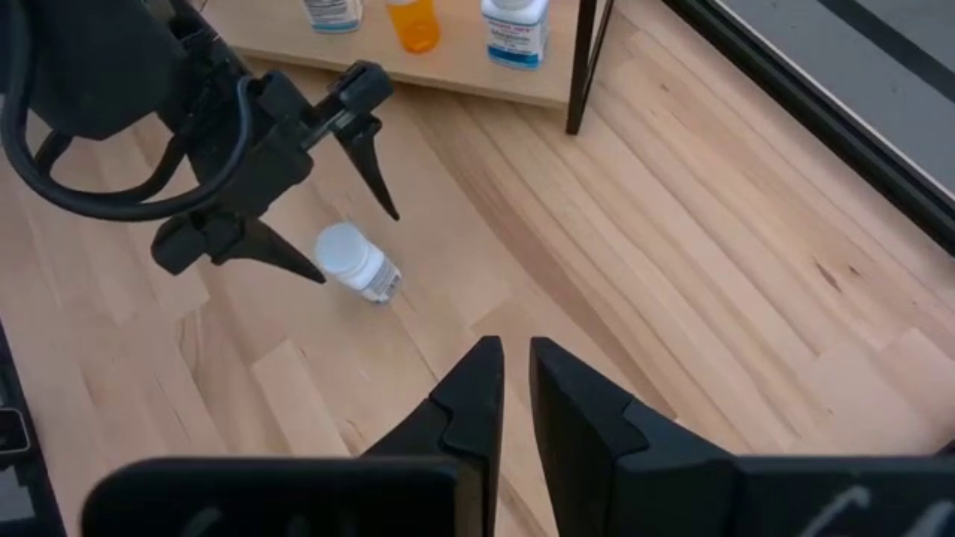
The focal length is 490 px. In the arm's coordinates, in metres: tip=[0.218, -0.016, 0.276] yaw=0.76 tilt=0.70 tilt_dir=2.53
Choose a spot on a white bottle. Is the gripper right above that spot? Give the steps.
White bottle: at (518, 44)
Going straight down, the gripper lands at: (548, 408)
Error right in the image ≈ -0.009 m
Error up in the image ≈ 0.286 m
Image right, in the arm's axes = (cos(yaw), sin(yaw)) = (cos(0.76), sin(0.76)) = (0.725, 0.689)
Image up, in the arm's axes = (-sin(yaw), cos(yaw)) = (-0.689, 0.725)
Move = error right * image right + error up * image up = -0.009 * (0.725, 0.689) + 0.286 * (-0.689, 0.725) = (-0.204, 0.201) m
Target = tip + move = (0.218, -0.016) + (-0.204, 0.201) = (0.014, 0.185) m
Distance to move = sqrt((-0.204)^2 + 0.201^2) = 0.286 m
Lined up (within 0.02 m)? 0.286 >= 0.02, so no
